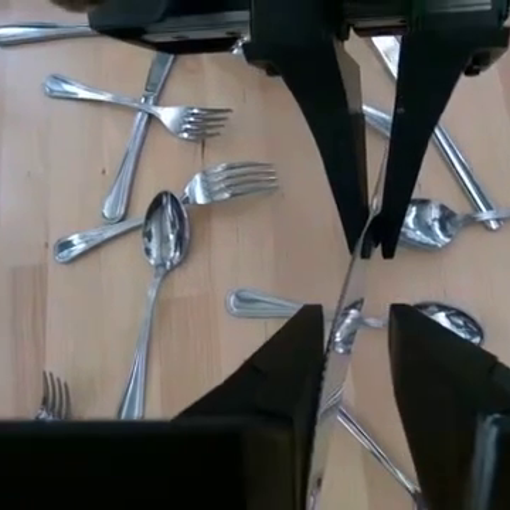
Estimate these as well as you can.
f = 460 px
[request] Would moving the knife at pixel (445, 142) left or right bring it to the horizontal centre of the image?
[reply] left
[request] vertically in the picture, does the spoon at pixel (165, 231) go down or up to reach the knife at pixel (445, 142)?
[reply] up
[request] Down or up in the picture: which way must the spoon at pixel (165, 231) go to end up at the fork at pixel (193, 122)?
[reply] up
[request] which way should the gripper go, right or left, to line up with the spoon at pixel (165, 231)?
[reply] left
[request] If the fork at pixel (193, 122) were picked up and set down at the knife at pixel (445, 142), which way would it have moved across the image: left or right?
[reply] right
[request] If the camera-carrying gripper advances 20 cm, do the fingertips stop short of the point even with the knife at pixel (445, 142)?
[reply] yes
